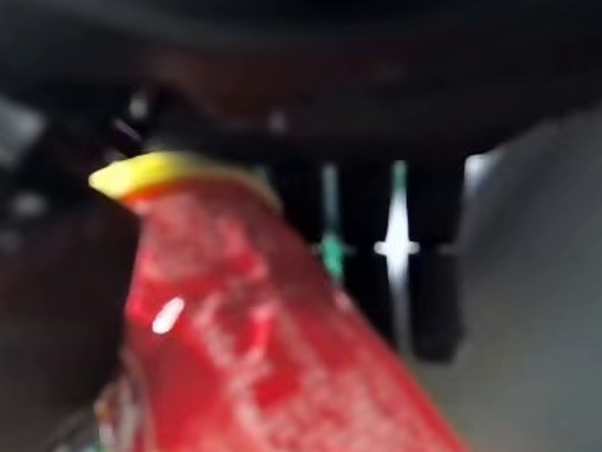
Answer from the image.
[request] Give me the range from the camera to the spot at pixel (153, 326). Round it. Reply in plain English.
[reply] 10 cm.
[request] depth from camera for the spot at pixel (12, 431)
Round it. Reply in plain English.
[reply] Estimated at 8 cm.
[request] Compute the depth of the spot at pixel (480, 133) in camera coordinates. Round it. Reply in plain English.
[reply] About 7 cm.
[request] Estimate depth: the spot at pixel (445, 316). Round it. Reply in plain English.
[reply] 13 cm from the camera.
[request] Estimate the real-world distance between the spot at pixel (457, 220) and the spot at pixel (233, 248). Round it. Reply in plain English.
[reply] That's roughly 6 cm.
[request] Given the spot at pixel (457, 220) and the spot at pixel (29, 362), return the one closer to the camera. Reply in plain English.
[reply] the spot at pixel (29, 362)
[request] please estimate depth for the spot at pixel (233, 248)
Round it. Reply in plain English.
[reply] Close to 10 cm.
